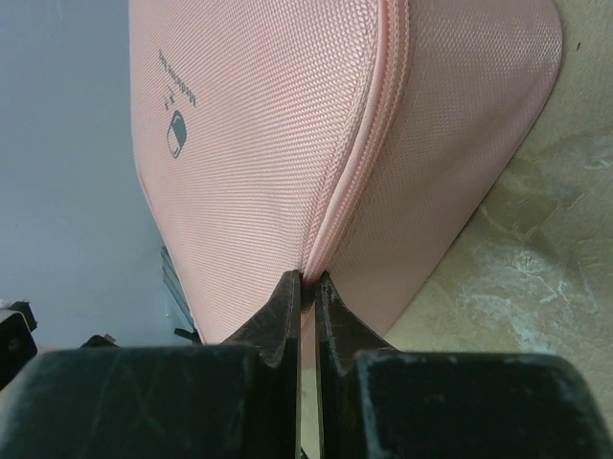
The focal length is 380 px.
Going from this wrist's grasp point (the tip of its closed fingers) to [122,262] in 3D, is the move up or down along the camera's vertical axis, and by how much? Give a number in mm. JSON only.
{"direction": "down", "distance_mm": 31}

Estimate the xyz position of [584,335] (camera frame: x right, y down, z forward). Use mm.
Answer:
(106, 39, 146)

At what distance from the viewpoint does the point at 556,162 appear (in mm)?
144

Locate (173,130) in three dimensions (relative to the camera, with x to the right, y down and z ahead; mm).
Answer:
(-78, -58, 209)

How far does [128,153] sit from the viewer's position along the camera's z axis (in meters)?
0.609

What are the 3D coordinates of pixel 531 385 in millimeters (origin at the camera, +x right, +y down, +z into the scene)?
(18, 13, 31)

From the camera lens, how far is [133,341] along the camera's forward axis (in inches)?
29.44

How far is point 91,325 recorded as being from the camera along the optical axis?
687mm

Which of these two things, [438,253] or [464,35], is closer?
[464,35]

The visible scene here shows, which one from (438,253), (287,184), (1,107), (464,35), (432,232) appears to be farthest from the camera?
(1,107)

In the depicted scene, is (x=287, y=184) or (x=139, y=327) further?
(x=139, y=327)

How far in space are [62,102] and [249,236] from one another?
1.764 feet

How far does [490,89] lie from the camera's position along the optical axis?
0.389ft

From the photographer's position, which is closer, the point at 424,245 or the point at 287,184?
the point at 287,184

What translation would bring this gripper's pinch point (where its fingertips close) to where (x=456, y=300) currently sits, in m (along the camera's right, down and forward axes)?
(0.075, 0.016, 0.044)

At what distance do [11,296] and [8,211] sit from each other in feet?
0.477

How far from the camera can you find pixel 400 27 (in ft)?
0.296

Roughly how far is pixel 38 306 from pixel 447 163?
2.369 feet

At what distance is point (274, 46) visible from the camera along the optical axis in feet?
0.400

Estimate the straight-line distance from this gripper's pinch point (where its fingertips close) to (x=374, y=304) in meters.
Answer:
0.049

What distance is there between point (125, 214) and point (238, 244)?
55.9 cm

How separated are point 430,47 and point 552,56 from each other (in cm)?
6.5

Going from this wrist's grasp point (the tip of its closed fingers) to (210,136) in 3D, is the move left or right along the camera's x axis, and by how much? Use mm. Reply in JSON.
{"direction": "left", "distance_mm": 46}

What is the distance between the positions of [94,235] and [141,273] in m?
0.111

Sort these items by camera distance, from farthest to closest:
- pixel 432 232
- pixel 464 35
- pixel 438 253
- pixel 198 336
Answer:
pixel 198 336, pixel 438 253, pixel 432 232, pixel 464 35

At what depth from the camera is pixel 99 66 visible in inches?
21.30

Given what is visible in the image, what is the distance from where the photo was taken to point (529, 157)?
15.2 cm
